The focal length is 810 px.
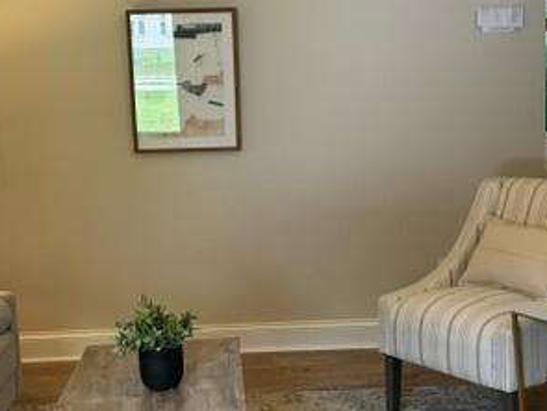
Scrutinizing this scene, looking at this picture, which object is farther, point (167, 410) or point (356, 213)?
point (356, 213)

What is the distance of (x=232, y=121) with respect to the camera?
383 cm

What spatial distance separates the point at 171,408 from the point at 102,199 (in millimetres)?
1919

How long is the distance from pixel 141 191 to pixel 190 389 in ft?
5.78

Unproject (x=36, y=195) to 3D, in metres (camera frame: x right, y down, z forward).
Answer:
(-1.14, -0.05, 3.86)

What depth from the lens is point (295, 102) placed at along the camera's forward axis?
386 centimetres

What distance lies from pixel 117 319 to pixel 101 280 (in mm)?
208

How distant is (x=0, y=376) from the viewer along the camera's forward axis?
272 centimetres

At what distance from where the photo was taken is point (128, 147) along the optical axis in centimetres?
385

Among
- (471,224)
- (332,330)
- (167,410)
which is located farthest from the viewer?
(332,330)

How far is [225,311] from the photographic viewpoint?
398cm

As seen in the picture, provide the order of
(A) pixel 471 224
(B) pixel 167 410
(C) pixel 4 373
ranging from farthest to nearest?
(A) pixel 471 224 → (C) pixel 4 373 → (B) pixel 167 410

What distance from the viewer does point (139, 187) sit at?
3.89 metres

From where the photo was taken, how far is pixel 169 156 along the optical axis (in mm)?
3871

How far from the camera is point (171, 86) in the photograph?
3798 millimetres

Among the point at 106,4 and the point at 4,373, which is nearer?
the point at 4,373

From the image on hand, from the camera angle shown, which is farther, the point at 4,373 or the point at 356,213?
the point at 356,213

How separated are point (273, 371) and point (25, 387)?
1115 millimetres

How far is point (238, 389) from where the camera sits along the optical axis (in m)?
2.27

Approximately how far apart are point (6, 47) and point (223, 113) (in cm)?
106

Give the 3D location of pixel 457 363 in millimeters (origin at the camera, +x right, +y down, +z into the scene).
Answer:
(627, 544, 2798)

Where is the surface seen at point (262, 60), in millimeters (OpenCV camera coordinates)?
(-54, -681, 3826)

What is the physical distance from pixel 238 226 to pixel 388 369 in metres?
1.14
